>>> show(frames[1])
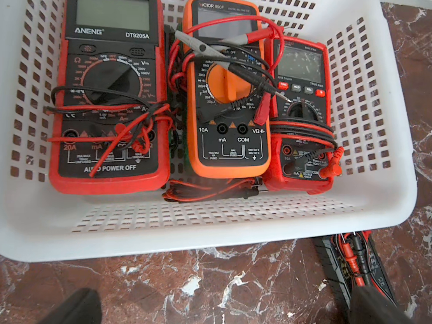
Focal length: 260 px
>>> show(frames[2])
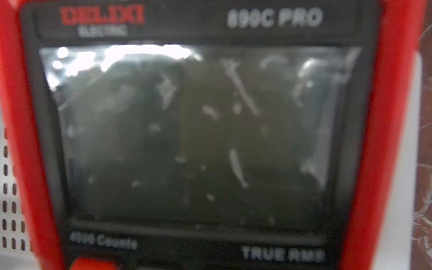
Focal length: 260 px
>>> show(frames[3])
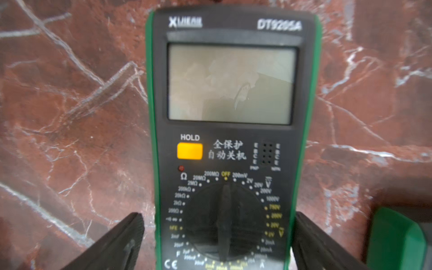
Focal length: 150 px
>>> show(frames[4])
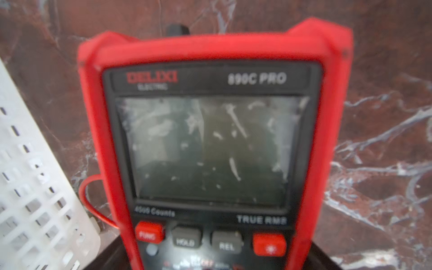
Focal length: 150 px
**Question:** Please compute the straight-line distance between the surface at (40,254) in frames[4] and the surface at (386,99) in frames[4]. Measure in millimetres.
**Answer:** 210 millimetres

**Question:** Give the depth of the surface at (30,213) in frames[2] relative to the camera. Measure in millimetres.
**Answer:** 55 millimetres

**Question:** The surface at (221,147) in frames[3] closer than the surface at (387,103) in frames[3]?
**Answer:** yes

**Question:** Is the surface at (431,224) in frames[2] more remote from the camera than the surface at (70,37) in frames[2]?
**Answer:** yes

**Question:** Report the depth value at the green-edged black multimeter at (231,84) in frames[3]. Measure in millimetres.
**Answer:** 75 millimetres

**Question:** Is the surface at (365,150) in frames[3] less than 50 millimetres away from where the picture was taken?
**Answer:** no

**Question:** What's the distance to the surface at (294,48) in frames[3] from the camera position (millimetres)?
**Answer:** 72 millimetres

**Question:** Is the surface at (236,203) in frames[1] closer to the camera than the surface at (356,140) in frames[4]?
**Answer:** no

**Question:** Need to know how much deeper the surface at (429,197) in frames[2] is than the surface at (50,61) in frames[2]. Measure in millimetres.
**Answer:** 163 millimetres

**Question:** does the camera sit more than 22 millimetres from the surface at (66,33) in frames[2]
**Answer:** yes

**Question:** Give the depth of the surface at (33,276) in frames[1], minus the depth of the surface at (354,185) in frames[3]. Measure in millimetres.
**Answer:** 145 millimetres

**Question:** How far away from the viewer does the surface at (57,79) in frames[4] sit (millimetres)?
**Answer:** 100 millimetres

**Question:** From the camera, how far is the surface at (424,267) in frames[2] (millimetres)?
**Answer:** 216 millimetres

